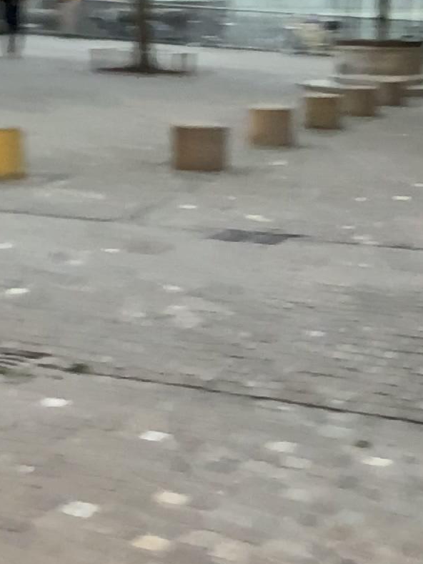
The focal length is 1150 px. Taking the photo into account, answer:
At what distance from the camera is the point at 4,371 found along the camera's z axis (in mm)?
4507

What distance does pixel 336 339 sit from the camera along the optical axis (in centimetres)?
486

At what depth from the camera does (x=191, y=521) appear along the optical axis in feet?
10.4

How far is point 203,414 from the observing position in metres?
4.03

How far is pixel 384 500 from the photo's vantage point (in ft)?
10.8
